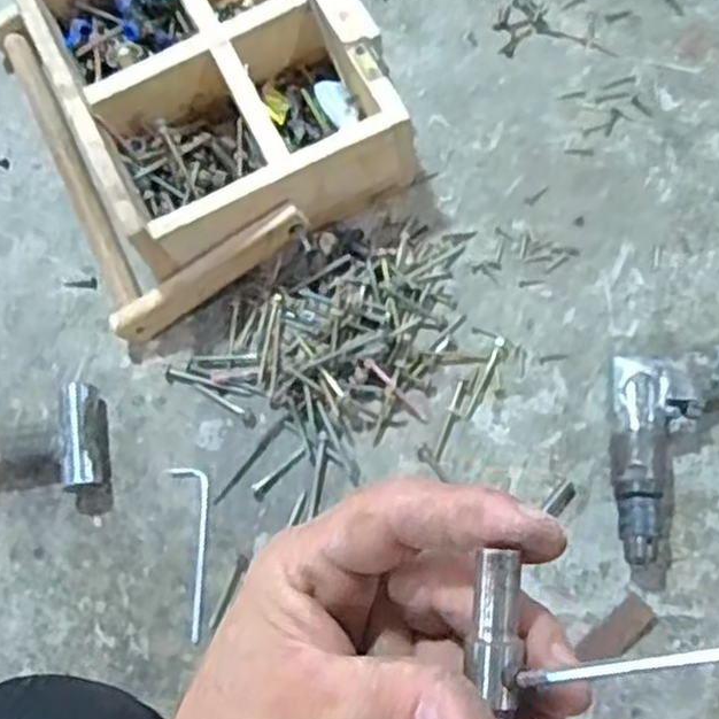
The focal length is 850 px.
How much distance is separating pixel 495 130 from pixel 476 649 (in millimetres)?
653

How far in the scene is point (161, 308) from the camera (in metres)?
0.714

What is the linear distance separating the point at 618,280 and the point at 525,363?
4.13 inches

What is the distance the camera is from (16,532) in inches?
27.43

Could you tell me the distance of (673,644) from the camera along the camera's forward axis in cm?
59.1

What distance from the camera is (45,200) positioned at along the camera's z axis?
79.2 centimetres

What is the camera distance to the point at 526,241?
0.720m

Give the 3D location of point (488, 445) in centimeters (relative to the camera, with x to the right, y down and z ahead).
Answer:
(10.4, 7.0, 66.3)

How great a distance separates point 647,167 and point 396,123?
223 millimetres

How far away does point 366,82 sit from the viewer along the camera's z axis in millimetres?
686

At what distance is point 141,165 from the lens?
0.728 metres

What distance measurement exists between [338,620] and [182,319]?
0.563 m

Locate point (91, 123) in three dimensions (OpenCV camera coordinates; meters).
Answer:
(-0.197, -0.173, 0.678)

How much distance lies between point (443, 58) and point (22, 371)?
18.08 inches

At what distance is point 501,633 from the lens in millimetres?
171

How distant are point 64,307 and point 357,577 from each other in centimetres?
61.3

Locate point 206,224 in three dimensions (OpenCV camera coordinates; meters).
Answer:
(-0.113, -0.099, 0.671)

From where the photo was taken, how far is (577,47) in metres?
0.780
